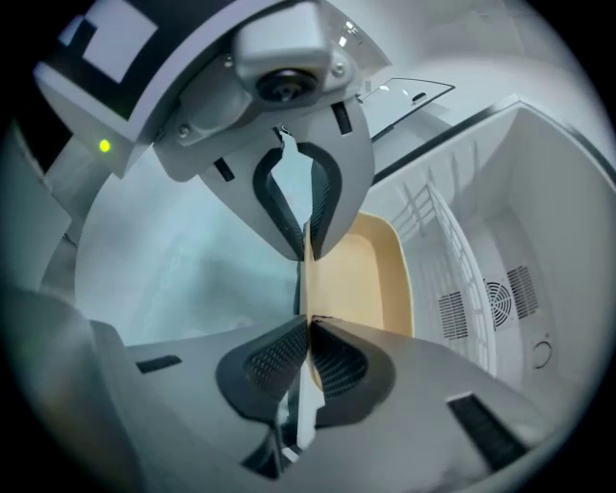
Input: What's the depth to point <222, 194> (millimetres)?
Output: The depth is 92 millimetres.
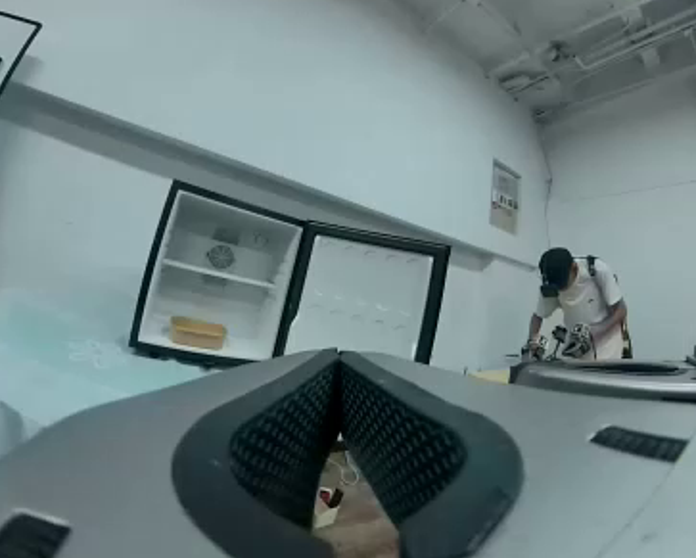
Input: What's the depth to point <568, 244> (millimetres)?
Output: The depth is 2294 millimetres.
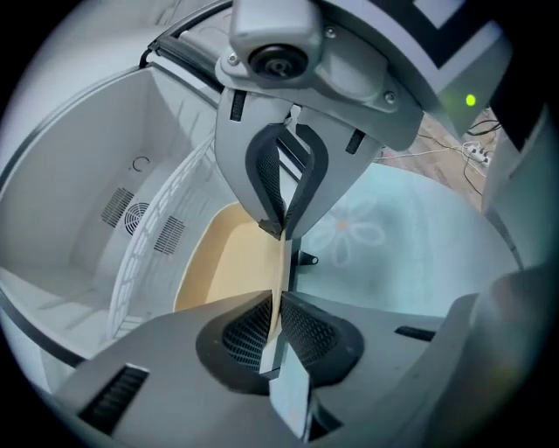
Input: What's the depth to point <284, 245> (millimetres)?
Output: The depth is 119 millimetres.
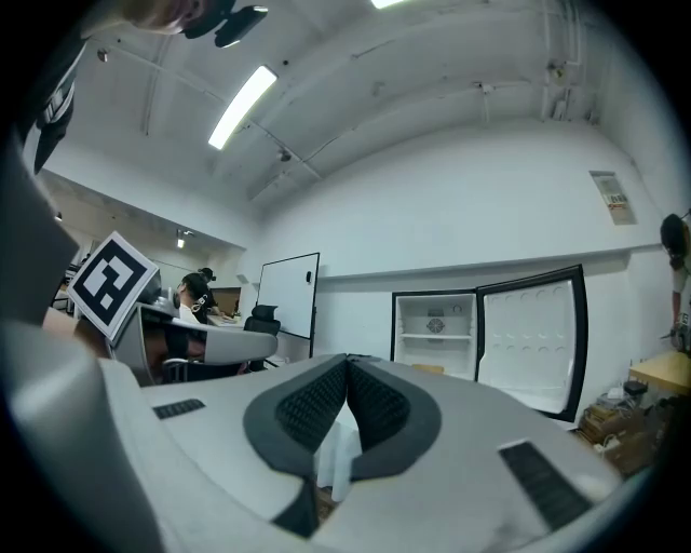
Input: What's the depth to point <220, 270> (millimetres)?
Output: The depth is 3618 millimetres.
